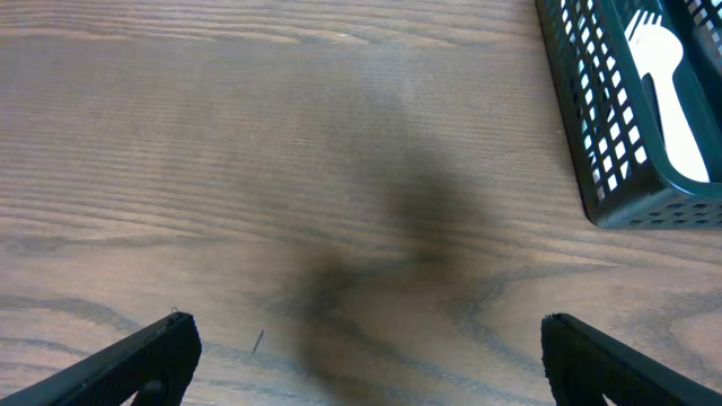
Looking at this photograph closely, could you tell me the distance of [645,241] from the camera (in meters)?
0.231

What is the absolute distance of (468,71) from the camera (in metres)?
0.293

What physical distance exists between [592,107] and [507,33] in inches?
4.65

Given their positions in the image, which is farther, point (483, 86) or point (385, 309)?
point (483, 86)

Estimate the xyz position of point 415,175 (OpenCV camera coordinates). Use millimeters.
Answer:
(36, -20, 259)

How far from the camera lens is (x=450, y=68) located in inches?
11.66

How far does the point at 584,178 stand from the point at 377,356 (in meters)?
0.175

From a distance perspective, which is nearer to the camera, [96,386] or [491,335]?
[96,386]

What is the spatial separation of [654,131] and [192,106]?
1.010ft

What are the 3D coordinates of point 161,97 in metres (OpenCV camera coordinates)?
(-0.168, -0.088, 0.300)

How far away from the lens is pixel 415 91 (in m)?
0.288

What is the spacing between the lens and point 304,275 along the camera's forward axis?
0.236 meters

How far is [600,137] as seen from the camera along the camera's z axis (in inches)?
8.63

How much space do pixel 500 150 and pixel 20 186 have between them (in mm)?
359

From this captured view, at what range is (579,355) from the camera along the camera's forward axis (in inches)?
3.09

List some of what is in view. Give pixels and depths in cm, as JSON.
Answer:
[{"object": "white fork", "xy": [666, 90], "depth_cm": 26.9}]

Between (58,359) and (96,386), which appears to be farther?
(58,359)

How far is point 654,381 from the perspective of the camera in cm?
6.0
